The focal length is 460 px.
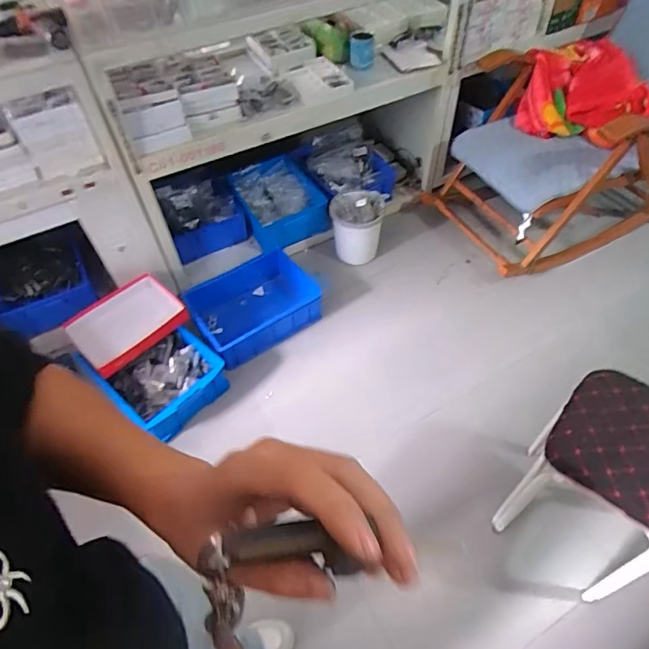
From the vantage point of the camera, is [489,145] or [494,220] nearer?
[489,145]

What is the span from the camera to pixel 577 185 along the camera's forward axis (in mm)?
1532

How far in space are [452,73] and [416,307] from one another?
2.835 feet

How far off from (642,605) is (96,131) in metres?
1.802

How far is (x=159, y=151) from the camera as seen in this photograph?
4.300 ft

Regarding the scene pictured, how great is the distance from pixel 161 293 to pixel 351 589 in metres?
1.076

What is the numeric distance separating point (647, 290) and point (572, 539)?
1023 mm

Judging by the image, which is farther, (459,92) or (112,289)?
(459,92)

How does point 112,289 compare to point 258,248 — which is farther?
point 258,248

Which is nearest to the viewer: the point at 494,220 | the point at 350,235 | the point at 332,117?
the point at 332,117

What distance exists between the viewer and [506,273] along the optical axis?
5.538 ft

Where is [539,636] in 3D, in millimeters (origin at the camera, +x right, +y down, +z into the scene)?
(503, 733, 1082)

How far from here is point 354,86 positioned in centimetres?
154.3

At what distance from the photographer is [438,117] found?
1897 mm

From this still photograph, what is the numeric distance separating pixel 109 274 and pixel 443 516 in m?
1.286

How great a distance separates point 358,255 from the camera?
5.885 feet

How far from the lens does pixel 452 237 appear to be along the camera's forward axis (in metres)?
1.910

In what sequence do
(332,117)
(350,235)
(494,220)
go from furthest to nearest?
(494,220)
(350,235)
(332,117)

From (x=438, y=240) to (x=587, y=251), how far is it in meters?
0.580

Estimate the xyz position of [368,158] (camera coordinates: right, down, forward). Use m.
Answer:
(0.194, -0.725, 2.020)

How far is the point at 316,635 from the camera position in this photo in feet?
3.581

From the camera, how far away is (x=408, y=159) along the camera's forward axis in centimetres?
209.9

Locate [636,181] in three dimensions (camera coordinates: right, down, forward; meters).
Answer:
(1.163, -0.532, 1.717)
